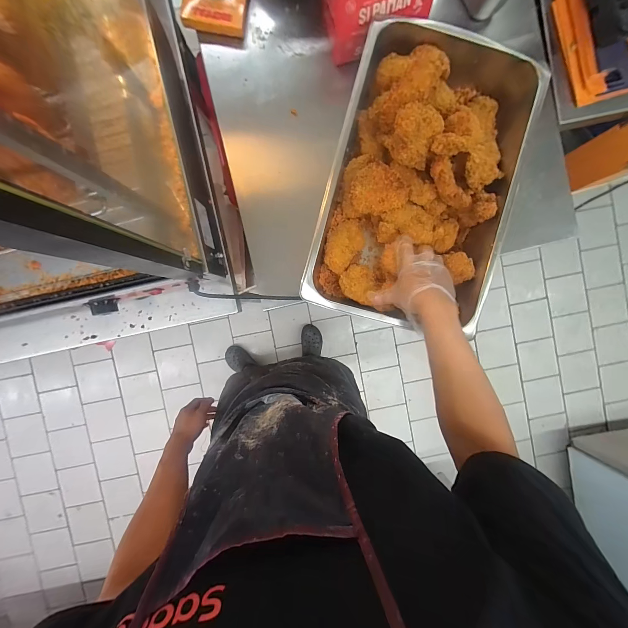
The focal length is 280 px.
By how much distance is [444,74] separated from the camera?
1.636ft

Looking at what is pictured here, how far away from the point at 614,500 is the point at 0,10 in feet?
6.475

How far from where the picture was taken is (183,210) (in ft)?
1.449

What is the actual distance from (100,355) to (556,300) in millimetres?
2213

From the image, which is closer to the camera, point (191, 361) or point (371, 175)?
point (371, 175)

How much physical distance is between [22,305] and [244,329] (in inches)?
36.67

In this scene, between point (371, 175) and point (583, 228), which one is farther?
point (583, 228)

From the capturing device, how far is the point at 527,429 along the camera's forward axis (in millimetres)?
1409

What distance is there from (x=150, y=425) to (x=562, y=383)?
6.601 ft

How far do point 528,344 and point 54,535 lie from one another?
2.477 m

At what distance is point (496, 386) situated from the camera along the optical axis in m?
1.518

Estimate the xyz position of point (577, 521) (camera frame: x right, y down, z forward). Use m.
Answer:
(0.260, 0.204, 0.277)

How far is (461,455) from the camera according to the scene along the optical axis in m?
0.375

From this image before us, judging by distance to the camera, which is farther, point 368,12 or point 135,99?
point 368,12

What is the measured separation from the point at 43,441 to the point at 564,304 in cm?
258.9

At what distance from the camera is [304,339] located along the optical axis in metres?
1.350

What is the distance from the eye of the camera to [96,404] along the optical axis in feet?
4.409

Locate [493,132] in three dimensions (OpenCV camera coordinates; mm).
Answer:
(352, -356, 552)

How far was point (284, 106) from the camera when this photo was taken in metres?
0.583

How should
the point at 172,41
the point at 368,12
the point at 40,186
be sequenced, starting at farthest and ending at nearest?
1. the point at 172,41
2. the point at 368,12
3. the point at 40,186

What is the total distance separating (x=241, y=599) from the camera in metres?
0.301

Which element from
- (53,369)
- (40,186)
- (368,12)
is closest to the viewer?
(40,186)

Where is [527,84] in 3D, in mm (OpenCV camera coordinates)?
(378, -406, 498)
